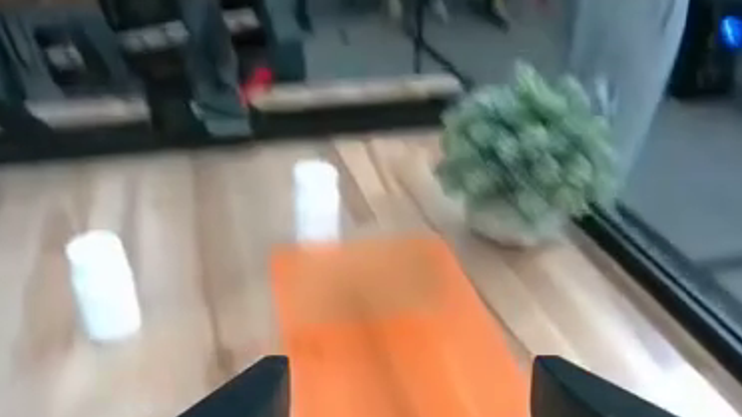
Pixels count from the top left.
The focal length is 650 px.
The forward distance from the fingertips along the gripper's axis to the basket near (397, 374) is 31 centimetres.
